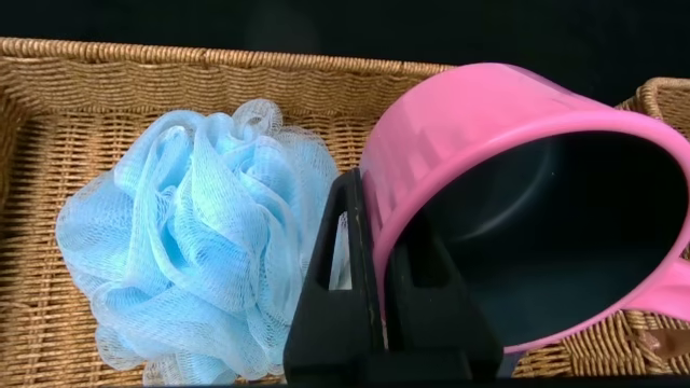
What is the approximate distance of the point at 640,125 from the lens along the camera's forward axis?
6.4 cm

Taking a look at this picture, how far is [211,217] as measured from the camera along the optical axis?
0.140m

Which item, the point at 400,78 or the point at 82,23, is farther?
the point at 82,23

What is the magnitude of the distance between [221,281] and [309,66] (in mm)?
156

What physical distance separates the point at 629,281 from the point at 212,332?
14.2 centimetres

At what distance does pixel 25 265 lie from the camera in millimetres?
211

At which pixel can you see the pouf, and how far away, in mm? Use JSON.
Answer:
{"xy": [205, 237], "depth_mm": 140}

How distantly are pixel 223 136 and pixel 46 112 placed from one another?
176mm

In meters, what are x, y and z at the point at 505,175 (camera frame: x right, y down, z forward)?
(0.056, -0.006, 0.117)

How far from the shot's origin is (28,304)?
20.5cm

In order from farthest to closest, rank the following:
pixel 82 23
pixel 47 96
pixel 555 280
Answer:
pixel 82 23 → pixel 47 96 → pixel 555 280

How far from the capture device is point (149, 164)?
0.484ft

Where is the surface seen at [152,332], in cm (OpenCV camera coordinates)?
(-7.2, 5.5, 13.5)

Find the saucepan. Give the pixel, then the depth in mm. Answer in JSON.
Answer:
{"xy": [518, 194], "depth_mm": 119}

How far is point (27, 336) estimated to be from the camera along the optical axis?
7.85 inches

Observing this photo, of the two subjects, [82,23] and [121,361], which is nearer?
[121,361]

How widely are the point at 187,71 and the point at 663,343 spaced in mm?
338

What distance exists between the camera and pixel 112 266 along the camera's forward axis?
13.2 cm

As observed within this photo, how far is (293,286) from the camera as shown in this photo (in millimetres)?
150
